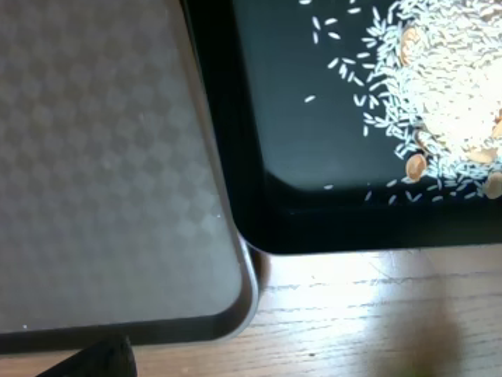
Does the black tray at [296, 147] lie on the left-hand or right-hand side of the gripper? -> Left
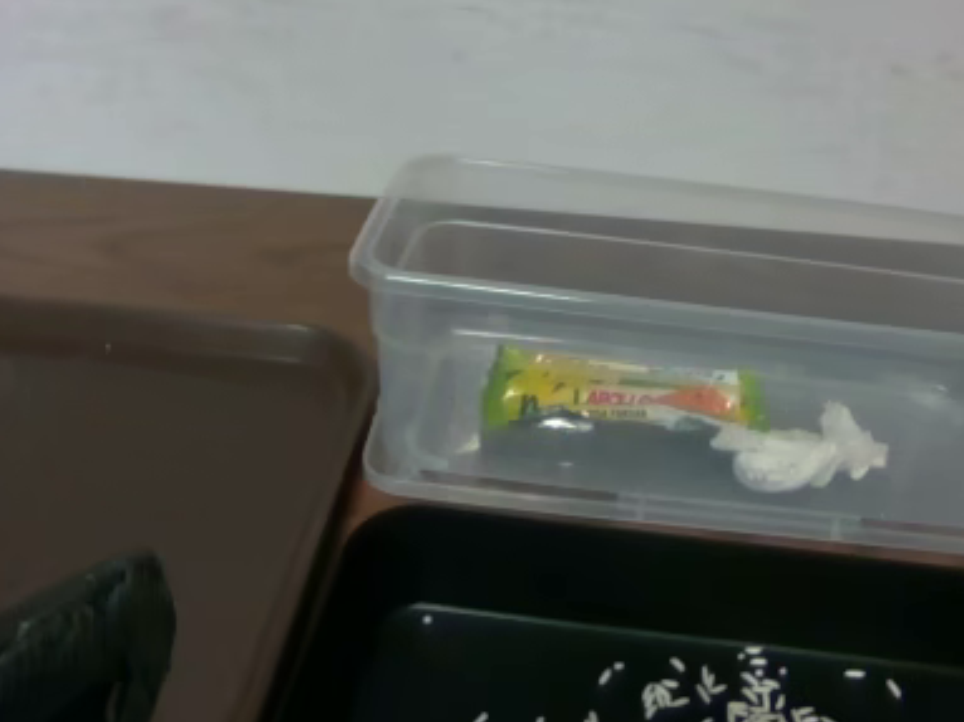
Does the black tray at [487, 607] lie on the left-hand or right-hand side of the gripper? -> Left
